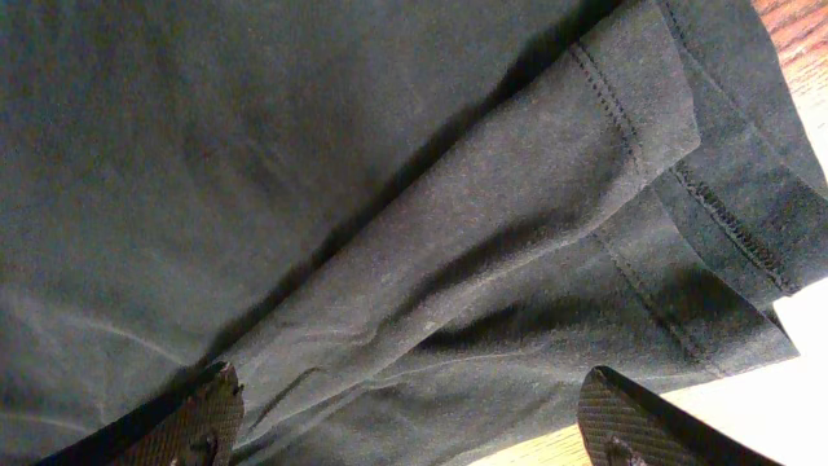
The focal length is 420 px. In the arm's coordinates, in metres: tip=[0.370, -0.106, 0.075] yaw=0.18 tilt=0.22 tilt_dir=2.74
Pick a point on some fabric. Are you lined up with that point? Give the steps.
Fabric: pixel (418, 205)
Going straight down, the gripper lands at: (446, 265)
Offset right in the picture ≈ -0.011 m
Offset up in the picture ≈ 0.024 m
Picture right, in the arm's axes = (cos(yaw), sin(yaw)) = (cos(0.18), sin(0.18)) = (0.984, 0.179)
Picture up, in the arm's axes = (-sin(yaw), cos(yaw)) = (-0.179, 0.984)
Move = offset right × picture right + offset up × picture up = -0.011 × (0.984, 0.179) + 0.024 × (-0.179, 0.984) = (-0.015, 0.022) m
Goal = tip + move = (0.370, -0.106) + (-0.015, 0.022) = (0.355, -0.084) m
Distance to move = √((-0.015)² + 0.022²) = 0.027 m
Lined up (within 0.02 m)? 0.027 ≥ 0.02, so no
